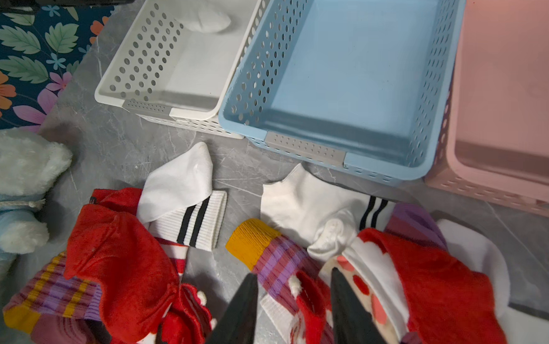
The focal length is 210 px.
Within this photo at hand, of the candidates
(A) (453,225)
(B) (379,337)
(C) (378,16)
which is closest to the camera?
(B) (379,337)

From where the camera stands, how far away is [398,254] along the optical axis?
0.171m

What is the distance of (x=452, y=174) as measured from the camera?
17.0 centimetres

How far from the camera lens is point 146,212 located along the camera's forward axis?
0.302m

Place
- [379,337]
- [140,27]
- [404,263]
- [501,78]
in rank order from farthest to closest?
[140,27], [501,78], [404,263], [379,337]

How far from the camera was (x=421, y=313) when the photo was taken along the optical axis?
158mm

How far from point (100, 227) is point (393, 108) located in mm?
379

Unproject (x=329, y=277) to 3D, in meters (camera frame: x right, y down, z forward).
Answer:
(0.051, 0.090, 0.193)

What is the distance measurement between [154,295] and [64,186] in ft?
0.957

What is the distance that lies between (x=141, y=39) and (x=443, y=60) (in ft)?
1.331

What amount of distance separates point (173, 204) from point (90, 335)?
0.558ft

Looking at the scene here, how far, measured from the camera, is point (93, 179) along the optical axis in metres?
0.382

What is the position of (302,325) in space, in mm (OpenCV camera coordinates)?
(25, 125, 187)

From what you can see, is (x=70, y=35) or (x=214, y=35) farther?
(x=70, y=35)

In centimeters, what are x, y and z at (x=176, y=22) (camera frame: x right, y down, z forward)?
(-17.3, -24.7, 37.4)

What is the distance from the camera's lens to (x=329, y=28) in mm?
321

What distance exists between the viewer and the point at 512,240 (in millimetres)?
193

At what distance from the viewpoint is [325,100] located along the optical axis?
291 mm

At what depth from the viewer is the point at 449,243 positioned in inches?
7.94

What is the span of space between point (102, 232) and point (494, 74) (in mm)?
490

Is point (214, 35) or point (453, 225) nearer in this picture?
point (453, 225)

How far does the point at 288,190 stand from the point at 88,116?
43.9 cm

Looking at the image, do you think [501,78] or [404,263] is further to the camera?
[501,78]
